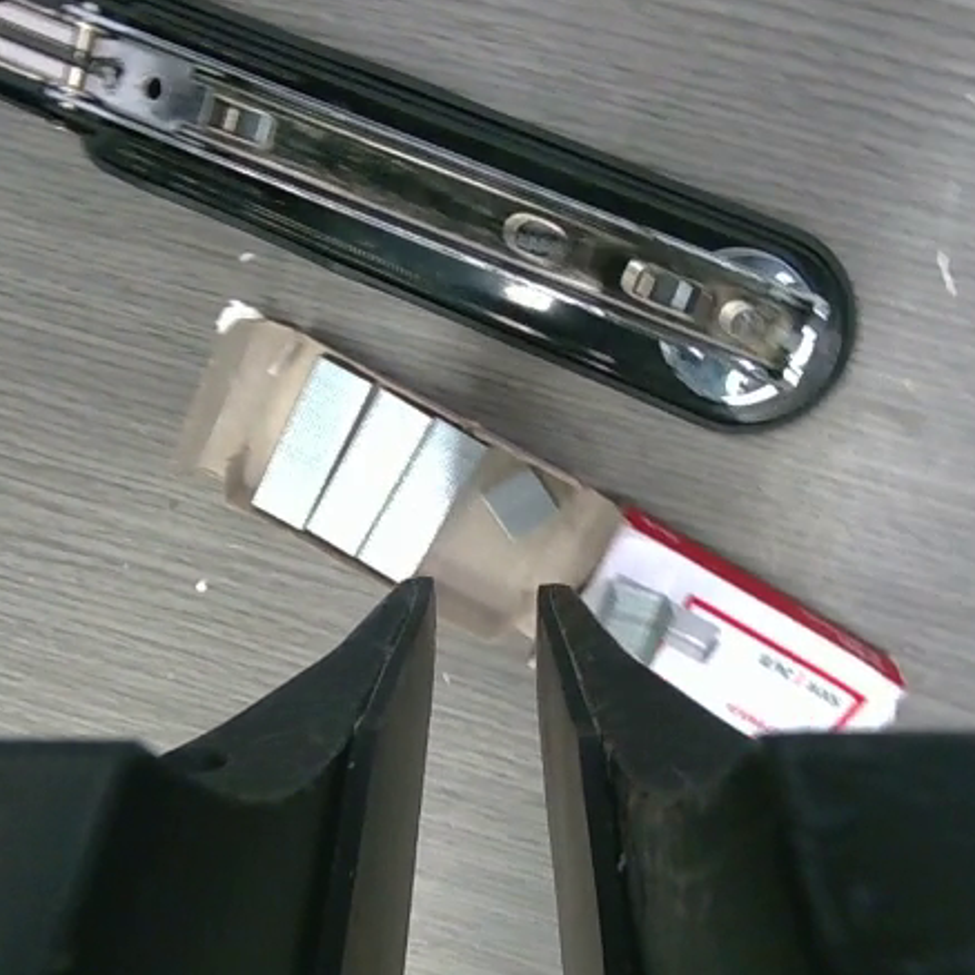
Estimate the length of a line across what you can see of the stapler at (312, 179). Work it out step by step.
Actual size ≈ 3.8 cm
Edge pixels: (284, 246), (362, 60)
Apparent size = √((362 − 284)² + (246 − 60)²) = 202 px
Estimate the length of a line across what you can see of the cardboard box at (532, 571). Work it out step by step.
Actual size ≈ 4.0 cm
Edge pixels: (498, 637), (580, 481)
Apparent size = √((580 − 498)² + (637 − 481)²) = 176 px
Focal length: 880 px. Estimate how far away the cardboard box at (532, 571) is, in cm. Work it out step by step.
Distance from the camera = focal length × actual size ÷ apparent size = 880 × 4.0 ÷ 176 = 20.0 cm
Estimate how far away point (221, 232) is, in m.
0.182
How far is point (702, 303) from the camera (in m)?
0.145
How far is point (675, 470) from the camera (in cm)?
18.4
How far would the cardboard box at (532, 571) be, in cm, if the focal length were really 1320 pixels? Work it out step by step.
Distance from the camera = focal length × actual size ÷ apparent size = 1320 × 4.0 ÷ 176 = 30.0 cm
